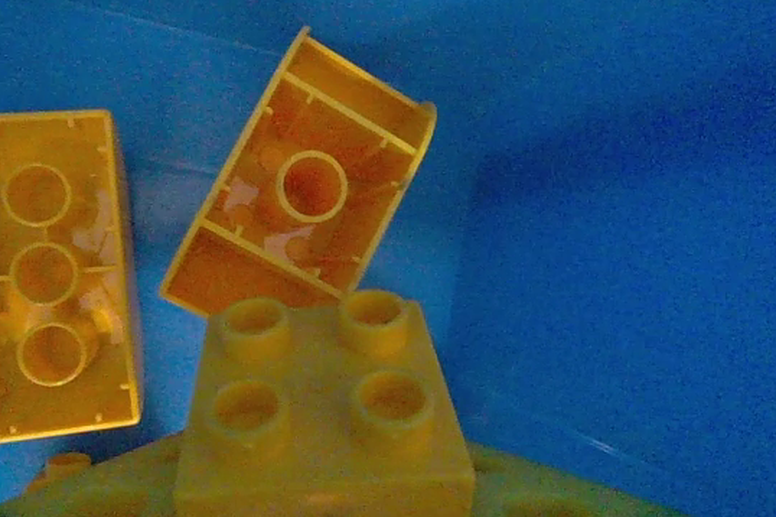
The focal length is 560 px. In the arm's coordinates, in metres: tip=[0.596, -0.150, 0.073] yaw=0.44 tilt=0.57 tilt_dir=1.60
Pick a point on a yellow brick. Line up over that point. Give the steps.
Yellow brick: pixel (323, 458)
Spot straight below the gripper: (329, 462)
Error right in the image ≈ -0.008 m
Error up in the image ≈ 0.011 m
Image right, in the arm's axes = (cos(yaw), sin(yaw)) = (cos(0.44), sin(0.44)) = (0.905, 0.426)
Image up, in the arm's axes = (-sin(yaw), cos(yaw)) = (-0.426, 0.905)
Move = error right · image right + error up · image up = -0.008 · (0.905, 0.426) + 0.011 · (-0.426, 0.905) = (-0.012, 0.007) m
New position = tip + move = (0.596, -0.150) + (-0.012, 0.007) = (0.584, -0.143) m
Distance to move = √((-0.012)² + 0.007²) = 0.014 m
Lined up before the move (within 0.02 m)? 0.014 < 0.02, so yes
